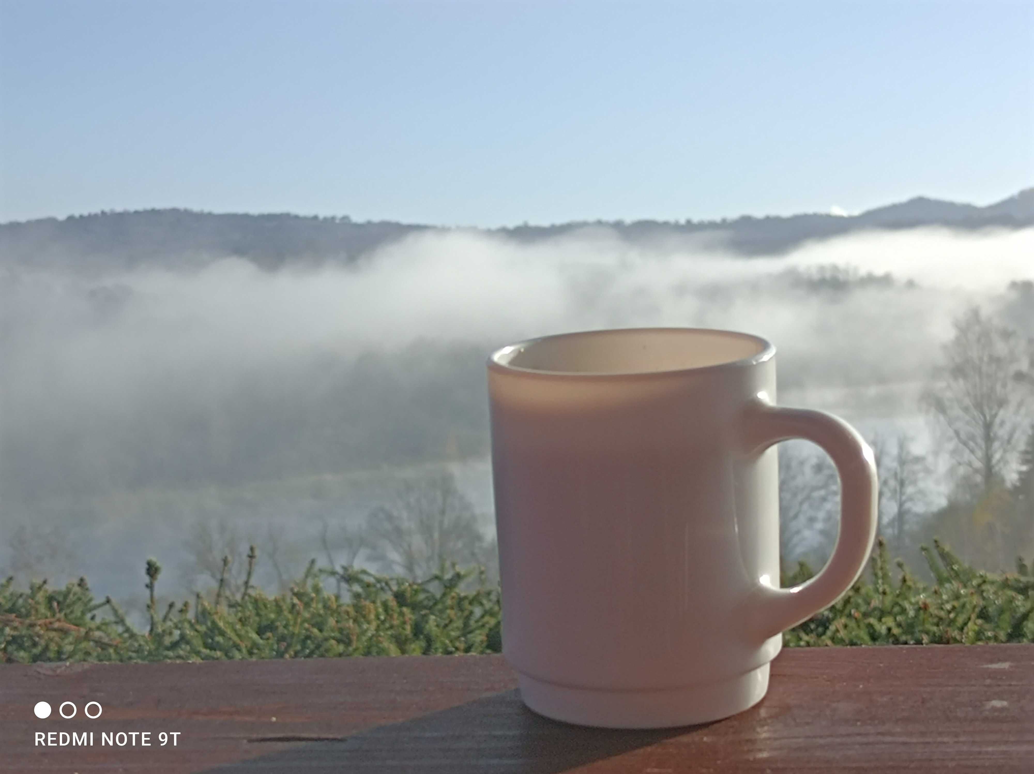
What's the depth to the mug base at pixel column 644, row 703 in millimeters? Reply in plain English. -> Roughly 417 mm from the viewpoint.
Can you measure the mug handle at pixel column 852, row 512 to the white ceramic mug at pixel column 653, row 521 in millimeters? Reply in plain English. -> It comes to 53 mm.
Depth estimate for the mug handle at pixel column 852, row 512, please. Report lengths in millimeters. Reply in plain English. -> That's 410 mm.
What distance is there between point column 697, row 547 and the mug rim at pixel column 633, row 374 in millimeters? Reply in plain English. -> My estimate is 48 mm.
